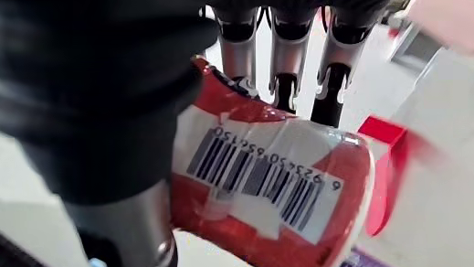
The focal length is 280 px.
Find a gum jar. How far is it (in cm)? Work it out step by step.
Pixel: (267, 197)
Opposite edges: (225, 249), (291, 115)
Span in pixels = √((291 - 225)² + (249 - 115)²) = 149 px
True span ≈ 5.3 cm
Depth = focal length × true span / span in pixels = 280 × 5.3 / 149 = 10.0 cm
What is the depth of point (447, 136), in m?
0.34
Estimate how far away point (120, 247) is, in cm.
7.5
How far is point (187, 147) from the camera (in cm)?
10.0
